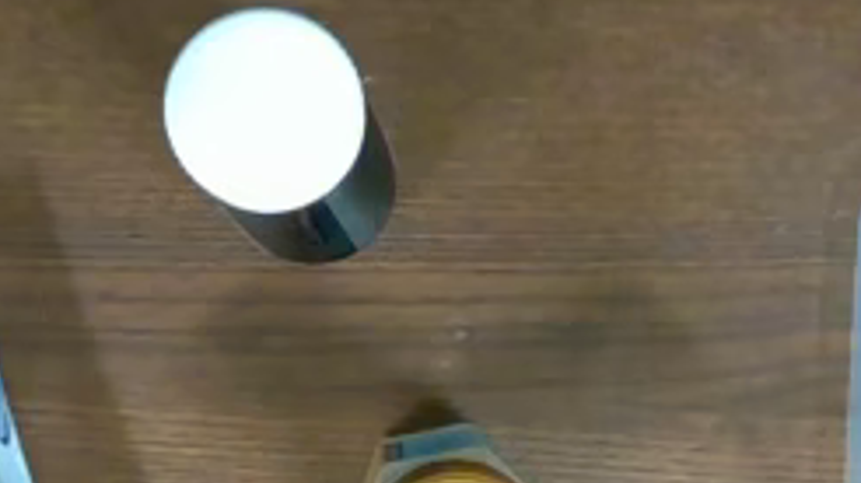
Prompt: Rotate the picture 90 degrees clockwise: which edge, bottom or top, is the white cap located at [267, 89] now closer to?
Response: Top

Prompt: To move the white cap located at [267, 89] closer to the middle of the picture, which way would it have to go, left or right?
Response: Right

